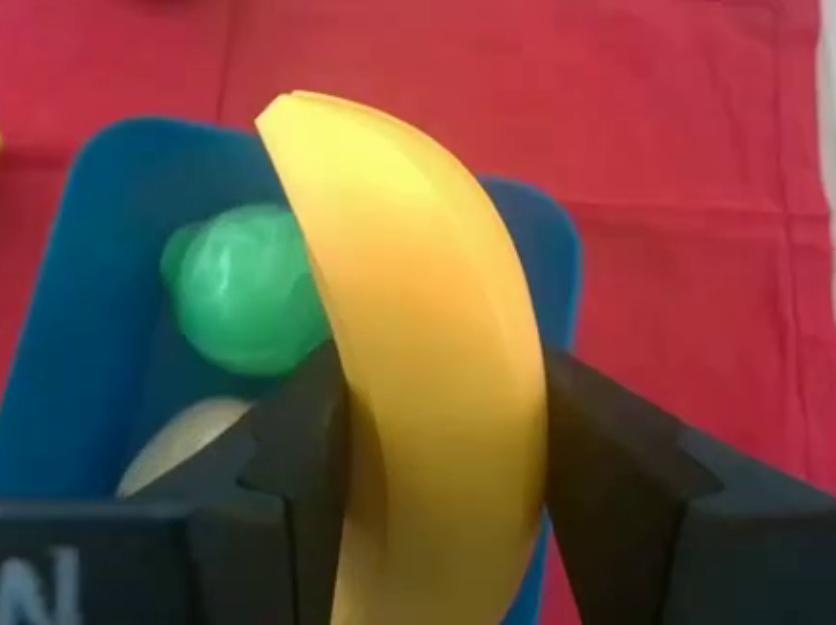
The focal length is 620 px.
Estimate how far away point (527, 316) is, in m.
0.088
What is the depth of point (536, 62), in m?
0.231
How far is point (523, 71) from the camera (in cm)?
23.1
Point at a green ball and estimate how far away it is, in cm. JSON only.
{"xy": [236, 262], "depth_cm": 17.0}
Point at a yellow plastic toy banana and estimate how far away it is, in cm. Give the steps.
Location: (418, 268)
Opposite edges: (343, 366), (535, 336)
Apparent size = √((535 − 343)² + (366 − 336)²) = 194 px
Actual size ≈ 2.8 cm
Distance from the camera = focal length × actual size ÷ apparent size = 620 × 2.8 ÷ 194 = 8.9 cm
